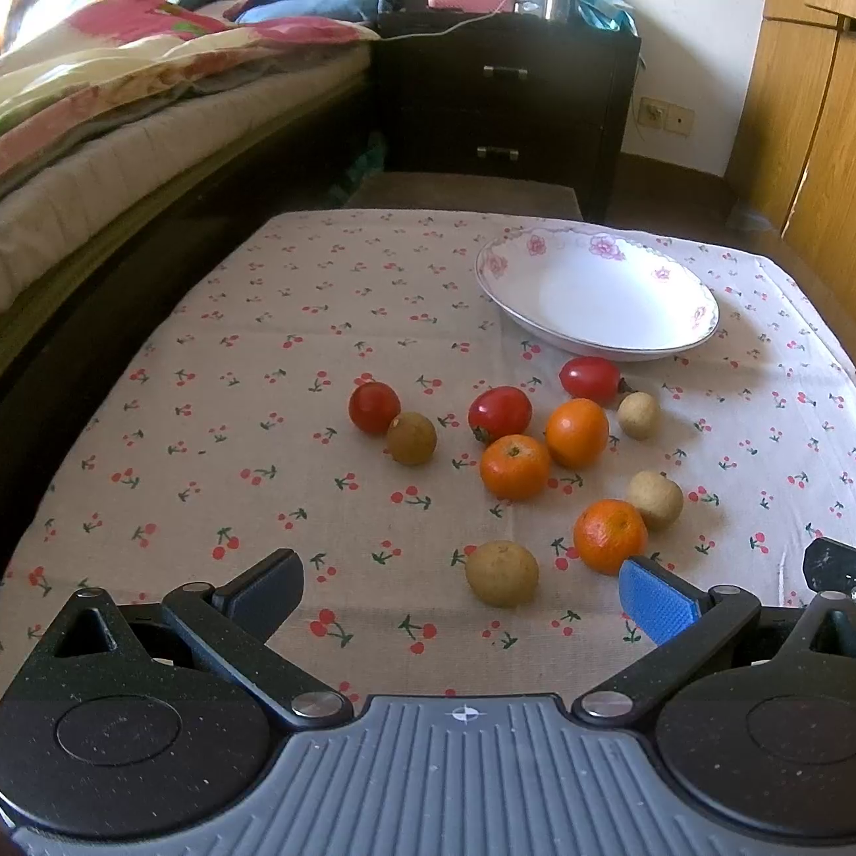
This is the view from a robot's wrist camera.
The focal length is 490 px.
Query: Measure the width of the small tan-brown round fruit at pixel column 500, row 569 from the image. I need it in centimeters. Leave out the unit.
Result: 3.1
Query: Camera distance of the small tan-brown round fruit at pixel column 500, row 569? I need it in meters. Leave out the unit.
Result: 0.200
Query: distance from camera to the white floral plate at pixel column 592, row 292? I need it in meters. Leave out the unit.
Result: 0.379
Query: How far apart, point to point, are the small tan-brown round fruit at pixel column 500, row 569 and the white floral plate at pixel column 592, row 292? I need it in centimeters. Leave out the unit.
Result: 26.5
